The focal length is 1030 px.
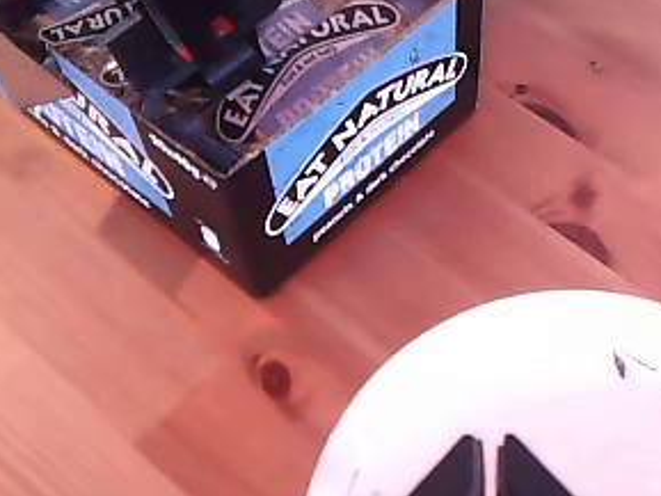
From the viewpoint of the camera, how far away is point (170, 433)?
1.344 feet

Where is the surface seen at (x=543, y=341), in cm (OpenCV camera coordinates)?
(8.1, 3.6, 38.9)

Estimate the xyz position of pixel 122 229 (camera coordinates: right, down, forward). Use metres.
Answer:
(-0.089, -0.008, 0.465)

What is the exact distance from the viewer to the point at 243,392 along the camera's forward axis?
1.365ft

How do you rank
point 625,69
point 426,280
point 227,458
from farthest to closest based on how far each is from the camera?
point 625,69
point 426,280
point 227,458

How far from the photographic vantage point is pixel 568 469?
0.375 meters

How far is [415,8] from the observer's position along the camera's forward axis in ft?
1.441

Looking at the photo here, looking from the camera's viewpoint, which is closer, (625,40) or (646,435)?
(646,435)

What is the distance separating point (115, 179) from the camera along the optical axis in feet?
1.527

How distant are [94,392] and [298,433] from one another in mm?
82

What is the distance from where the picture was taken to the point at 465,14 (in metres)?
0.415

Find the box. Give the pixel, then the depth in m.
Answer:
[307, 131], 0.376 m

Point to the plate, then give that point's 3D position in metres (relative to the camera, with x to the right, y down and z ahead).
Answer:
[527, 405], at (0.075, 0.060, 0.388)

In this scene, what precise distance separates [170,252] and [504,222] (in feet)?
0.474

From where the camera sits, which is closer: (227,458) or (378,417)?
(378,417)

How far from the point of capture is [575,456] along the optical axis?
377 mm

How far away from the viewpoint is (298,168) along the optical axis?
38.6 centimetres

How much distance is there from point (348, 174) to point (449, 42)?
0.223 feet

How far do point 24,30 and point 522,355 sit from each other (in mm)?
245
